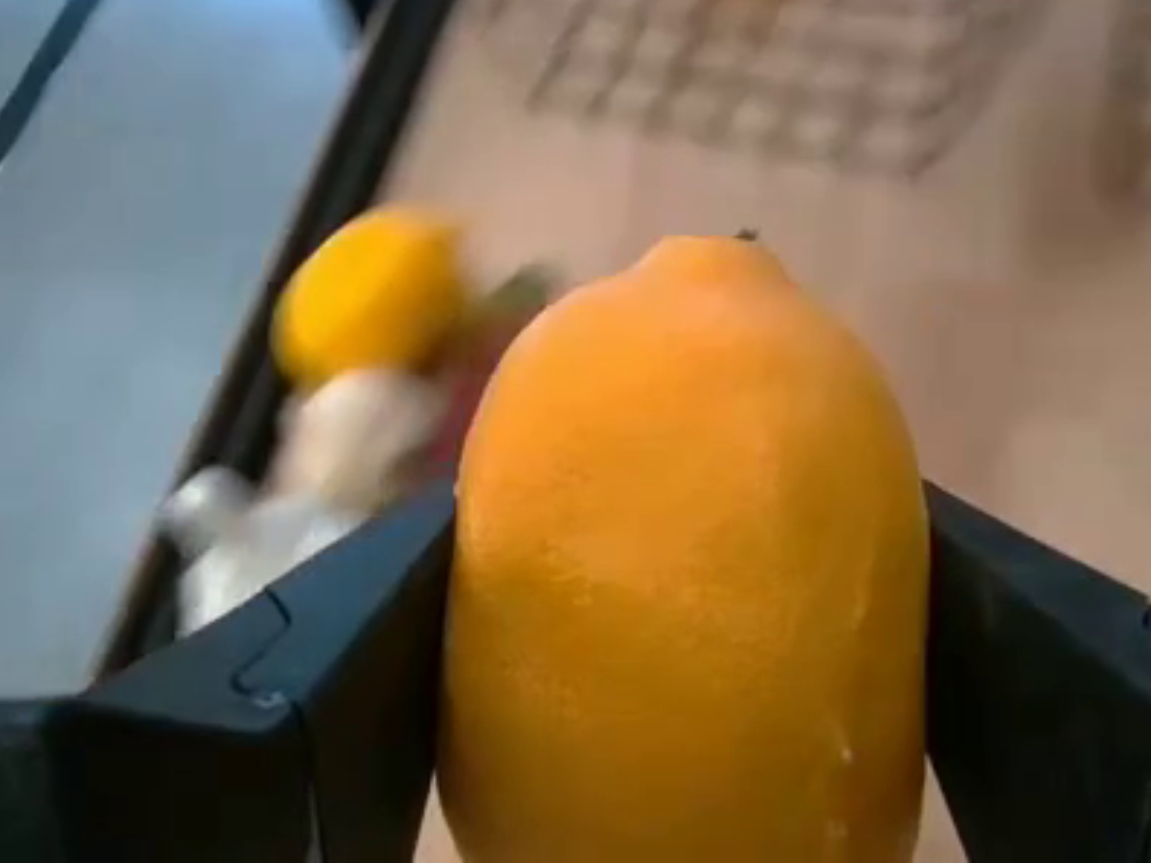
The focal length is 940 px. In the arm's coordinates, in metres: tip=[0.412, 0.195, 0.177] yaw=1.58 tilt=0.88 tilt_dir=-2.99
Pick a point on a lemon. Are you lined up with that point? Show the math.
Lemon: at (678, 541)
Where the gripper would land if lowered vertically: (688, 513)
Gap right in the picture ≈ 0.002 m
Gap up in the picture ≈ -0.013 m
Picture right, in the arm's axes = (cos(yaw), sin(yaw)) = (cos(1.58), sin(1.58)) = (-0.009, 1.000)
Picture up, in the arm's axes = (-sin(yaw), cos(yaw)) = (-1.000, -0.009)
Move = gap right × picture right + gap up × picture up = 0.002 × (-0.009, 1.000) + (-0.013) × (-1.000, -0.009) = (0.013, 0.002) m
Target = tip + move = (0.412, 0.195) + (0.013, 0.002) = (0.425, 0.197) m
Length of the move = √(0.013² + 0.002²) = 0.013 m
Lined up (within 0.02 m)? 0.013 < 0.02, so yes
